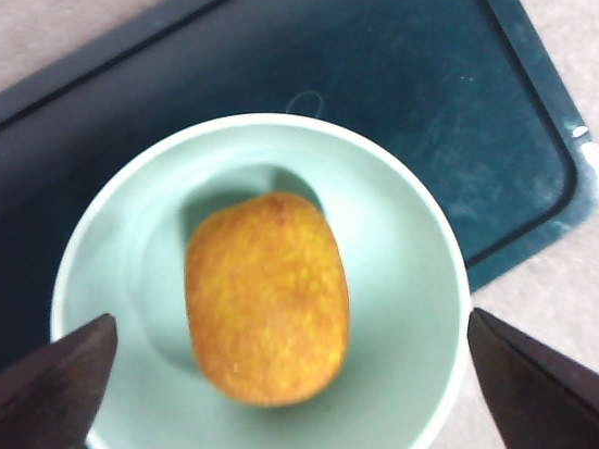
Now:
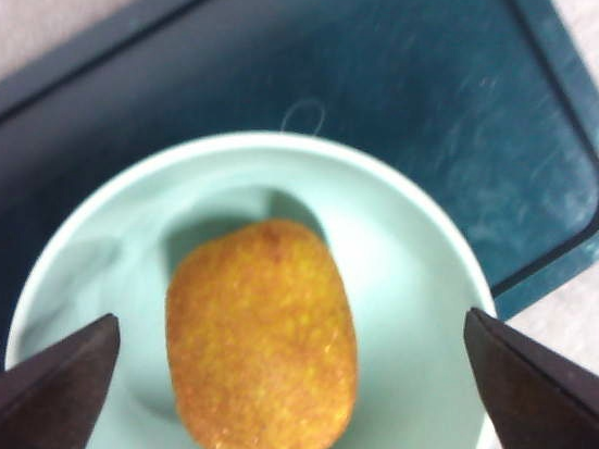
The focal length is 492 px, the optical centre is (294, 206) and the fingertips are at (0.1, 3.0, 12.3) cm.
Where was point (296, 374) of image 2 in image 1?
[296, 319]
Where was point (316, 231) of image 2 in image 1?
[315, 202]
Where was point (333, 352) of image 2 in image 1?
[328, 302]
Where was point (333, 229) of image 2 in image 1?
[328, 202]
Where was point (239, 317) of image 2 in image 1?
[248, 270]
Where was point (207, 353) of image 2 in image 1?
[220, 300]
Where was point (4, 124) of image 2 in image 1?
[44, 108]
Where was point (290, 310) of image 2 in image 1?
[292, 264]
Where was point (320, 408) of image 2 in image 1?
[316, 349]
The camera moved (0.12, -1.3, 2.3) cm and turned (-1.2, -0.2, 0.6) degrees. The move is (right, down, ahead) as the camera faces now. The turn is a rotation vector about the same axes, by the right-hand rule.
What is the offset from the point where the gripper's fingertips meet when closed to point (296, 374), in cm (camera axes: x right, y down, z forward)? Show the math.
Same point in image 1: (296, 319)
Lens distortion: small
Without the rotation = (296, 319) rotated by (1.2, 0.2, -0.6) degrees = (299, 308)
Disparity in y = 308 - 374 = -66 px
Pixels from centre = 308 - 206 = 102 px
Depth = (focal length * move down - pixels from centre * move ahead) / disparity = (492 * (-1.3) - 102 * 2.3) / (-66) = (-639.6 - 234.6) / (-66) = -874.2 / (-66) = 13.2 cm
Right of the camera = (x - centre x) * depth / focal length = (296 - 294) * 13.2 / 492 = 0.1 cm
Down from the camera = (y - centre y) * depth / focal length = (374 - 206) * 13.2 / 492 = 4.5 cm
Offset = (right, down, depth) - fingertips = (0.1, 4.5, 13.2) - (0.1, 3.0, 12.3) = (0.0, 1.5, 0.9) cm
Would closing now pinch that exact spot? no
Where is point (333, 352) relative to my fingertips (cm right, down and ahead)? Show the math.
Same point in image 1: (328, 302)
Lens distortion: small
Without the rotation = (328, 302) rotated by (1.2, 0.2, -0.6) degrees = (331, 291)
Disparity in y = 291 - 352 = -61 px
Pixels from centre = 291 - 206 = 85 px
Depth = (focal length * move down - pixels from centre * move ahead) / disparity = (492 * (-1.3) - 85 * 2.3) / (-61) = (-639.6 - 195.5) / (-61) = -835.1 / (-61) = 13.7 cm
Right of the camera = (x - centre x) * depth / focal length = (333 - 294) * 13.7 / 492 = 1.1 cm
Down from the camera = (y - centre y) * depth / focal length = (352 - 206) * 13.7 / 492 = 4.1 cm
Offset = (right, down, depth) - fingertips = (1.1, 4.1, 13.7) - (0.1, 3.0, 12.3) = (1.0, 1.1, 1.4) cm
Would closing now pinch that exact spot? maybe
